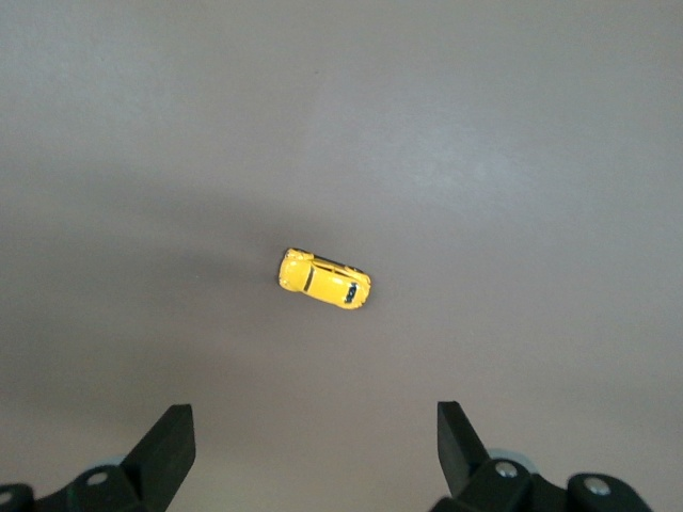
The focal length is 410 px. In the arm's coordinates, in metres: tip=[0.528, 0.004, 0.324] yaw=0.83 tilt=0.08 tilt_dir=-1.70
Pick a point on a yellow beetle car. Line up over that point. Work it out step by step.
Yellow beetle car: pixel (335, 283)
Where the gripper would land: (349, 264)
Gap right in the image ≈ -0.015 m
Gap up in the image ≈ -0.016 m
Image right, in the arm's axes = (cos(yaw), sin(yaw)) = (cos(0.83), sin(0.83)) = (0.675, 0.738)
Image up, in the arm's axes = (-sin(yaw), cos(yaw)) = (-0.738, 0.675)
Move = gap right * image right + gap up * image up = -0.015 * (0.675, 0.738) + (-0.016) * (-0.738, 0.675) = (0.002, -0.022) m
New position = tip + move = (0.528, 0.004) + (0.002, -0.022) = (0.530, -0.018) m
Distance to move = sqrt(0.002^2 + (-0.022)^2) = 0.022 m
Lined up to begin with (within 0.02 m)? 0.022 >= 0.02, so no
